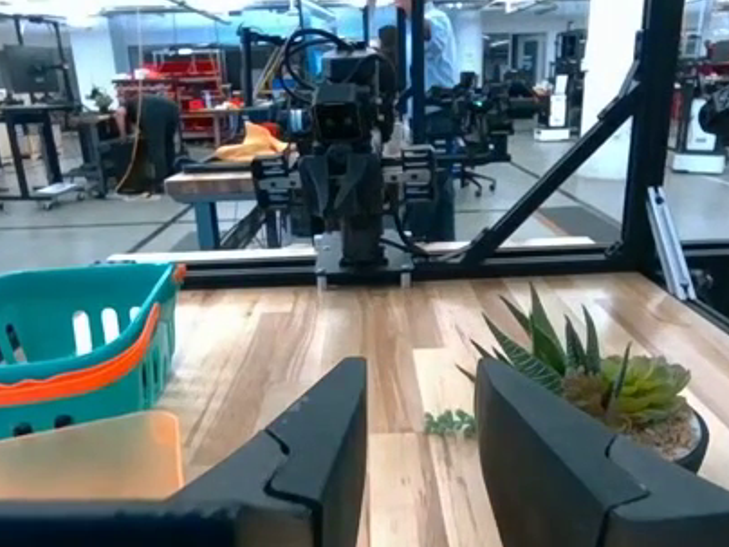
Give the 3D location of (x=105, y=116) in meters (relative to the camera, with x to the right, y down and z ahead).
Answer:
(-2.053, -1.244, 4.691)

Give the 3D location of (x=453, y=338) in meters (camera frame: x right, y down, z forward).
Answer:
(0.090, 0.066, 0.589)

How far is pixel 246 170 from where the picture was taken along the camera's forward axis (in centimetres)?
186.7

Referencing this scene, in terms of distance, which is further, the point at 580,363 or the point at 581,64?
the point at 581,64

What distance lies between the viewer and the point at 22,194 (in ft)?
16.390

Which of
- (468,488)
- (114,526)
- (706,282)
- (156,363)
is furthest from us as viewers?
(706,282)

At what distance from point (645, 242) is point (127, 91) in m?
4.752

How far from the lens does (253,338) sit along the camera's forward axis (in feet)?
2.015

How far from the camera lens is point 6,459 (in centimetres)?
32.9

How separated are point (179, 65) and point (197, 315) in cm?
451.2

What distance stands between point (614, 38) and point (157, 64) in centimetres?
337.9

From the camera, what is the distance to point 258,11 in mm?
4730

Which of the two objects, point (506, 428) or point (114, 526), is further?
point (506, 428)

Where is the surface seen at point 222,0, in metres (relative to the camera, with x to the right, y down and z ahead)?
(-1.118, -2.154, 4.674)

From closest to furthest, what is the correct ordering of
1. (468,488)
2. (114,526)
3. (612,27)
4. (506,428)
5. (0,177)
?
(114,526) < (506,428) < (468,488) < (612,27) < (0,177)

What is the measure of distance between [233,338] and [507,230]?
36.7cm

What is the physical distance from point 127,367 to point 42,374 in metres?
0.049

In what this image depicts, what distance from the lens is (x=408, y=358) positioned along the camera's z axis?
55.0cm

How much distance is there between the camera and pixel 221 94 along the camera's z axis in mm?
4752

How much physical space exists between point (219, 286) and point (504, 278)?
37.2 centimetres

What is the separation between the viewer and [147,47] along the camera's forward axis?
4.770 m

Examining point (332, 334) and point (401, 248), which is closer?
point (332, 334)

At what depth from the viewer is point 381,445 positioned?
0.423 metres
